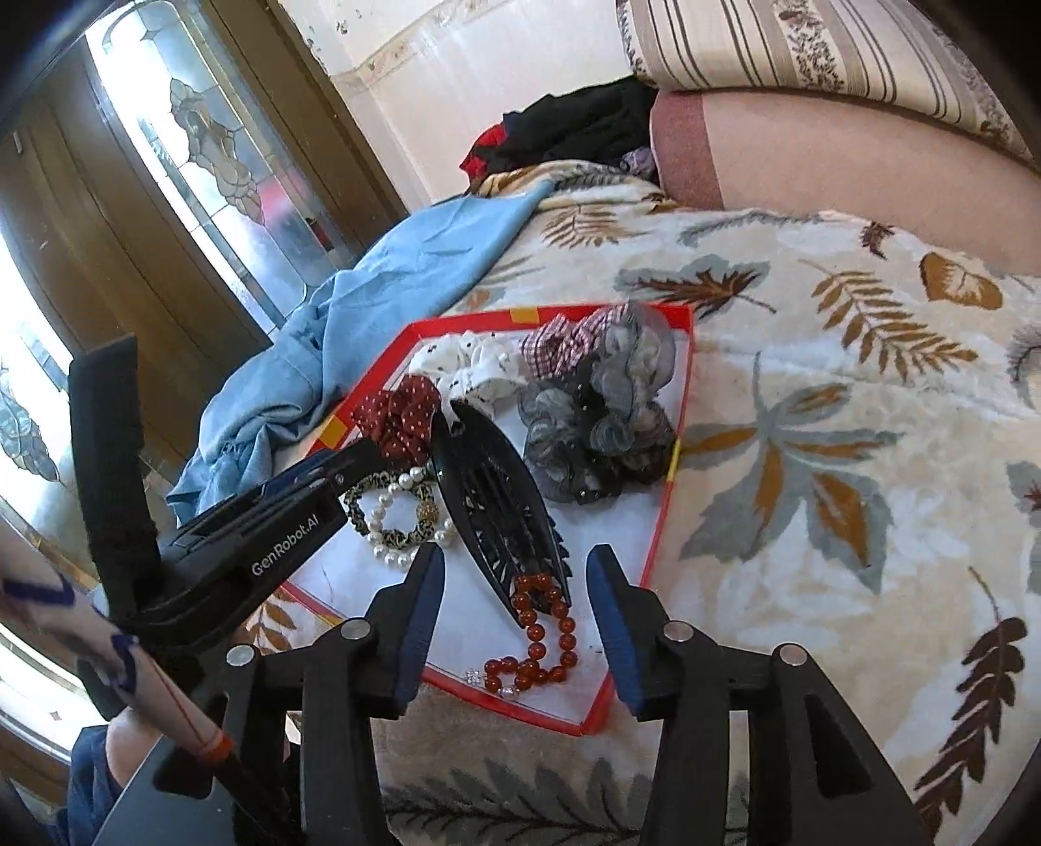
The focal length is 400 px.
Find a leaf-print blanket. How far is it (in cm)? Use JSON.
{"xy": [854, 509], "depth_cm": 14.9}
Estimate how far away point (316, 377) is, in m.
0.379
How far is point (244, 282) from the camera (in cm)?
78.4
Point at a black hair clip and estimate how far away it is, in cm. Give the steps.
Location: (493, 500)
Edges: (457, 529), (538, 490)
Span in the image = sqrt((538 - 457)^2 + (529 - 490)^2) = 90 px
True span ≈ 4.2 cm
Distance from the camera = focal length * true span / span in the image = 400 * 4.2 / 90 = 18.7 cm
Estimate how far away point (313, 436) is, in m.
0.367
